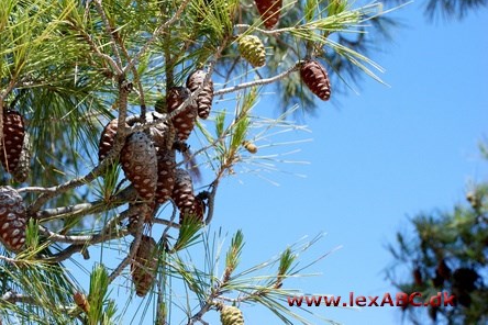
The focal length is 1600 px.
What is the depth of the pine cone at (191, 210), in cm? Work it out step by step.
Endpoints: (196, 196), (196, 221)
Actual size ~ 2.9 cm
Size in the image = 221 - 196 = 25 px
Distance = focal length * actual size / size in the image = 1600 * 2.9 / 25 = 185.6 cm
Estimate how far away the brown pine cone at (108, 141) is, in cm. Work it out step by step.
Endpoints: (113, 118), (102, 160)
Actual size ~ 4.9 cm
Size in the image = sqrt((113 - 102)**2 + (160 - 118)**2) = 43 px
Distance = focal length * actual size / size in the image = 1600 * 4.9 / 43 = 182.3 cm
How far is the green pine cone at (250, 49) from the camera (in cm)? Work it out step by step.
Endpoints: (253, 35), (253, 67)
Actual size ~ 3.6 cm
Size in the image = 67 - 35 = 32 px
Distance = focal length * actual size / size in the image = 1600 * 3.6 / 32 = 180.0 cm
